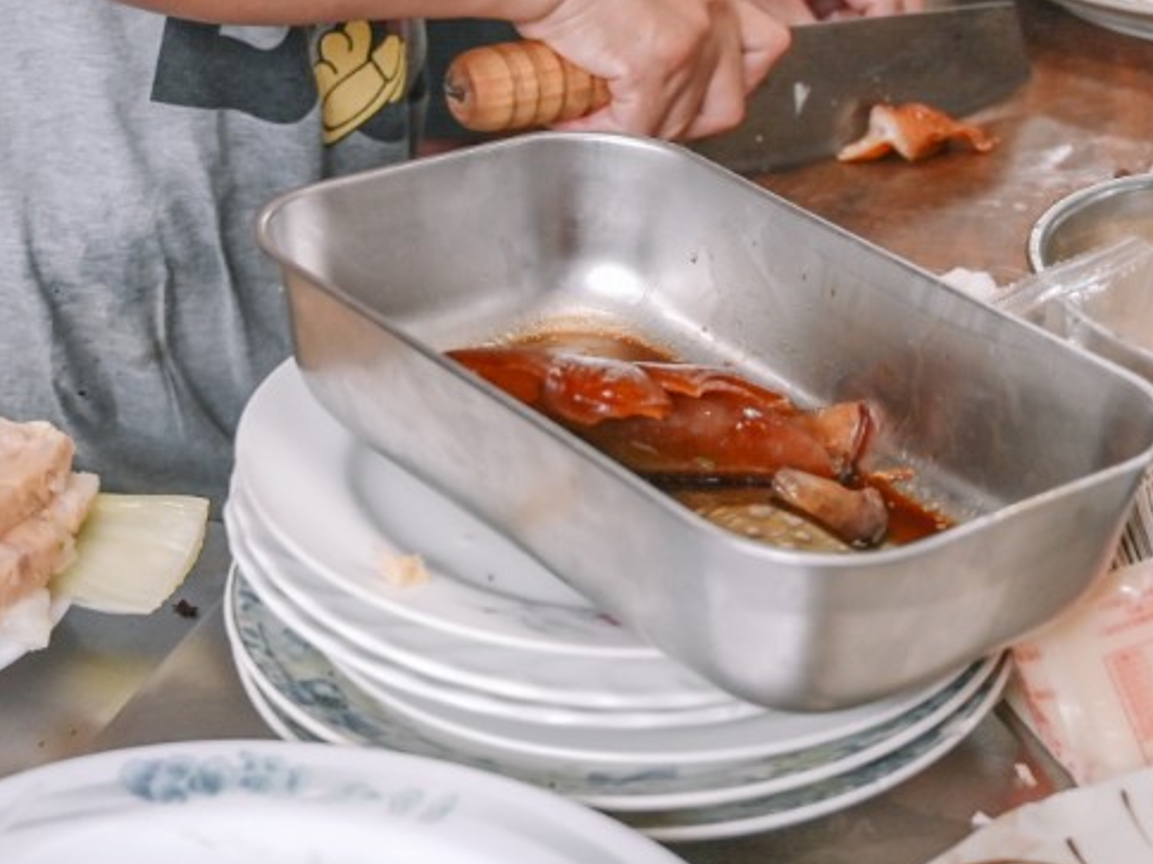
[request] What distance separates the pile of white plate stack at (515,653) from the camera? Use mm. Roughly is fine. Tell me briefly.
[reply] About 932 millimeters.
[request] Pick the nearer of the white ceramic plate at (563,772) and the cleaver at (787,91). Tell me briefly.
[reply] The white ceramic plate, I think.
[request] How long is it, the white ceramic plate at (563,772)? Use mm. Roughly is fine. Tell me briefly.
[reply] 213 millimeters or so.
